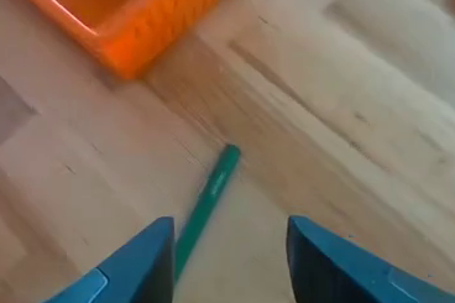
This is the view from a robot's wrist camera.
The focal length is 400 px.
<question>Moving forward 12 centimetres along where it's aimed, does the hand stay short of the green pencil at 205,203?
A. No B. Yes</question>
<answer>A</answer>
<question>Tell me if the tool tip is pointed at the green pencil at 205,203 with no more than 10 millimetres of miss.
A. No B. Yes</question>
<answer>A</answer>
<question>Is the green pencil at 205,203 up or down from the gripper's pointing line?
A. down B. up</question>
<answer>A</answer>
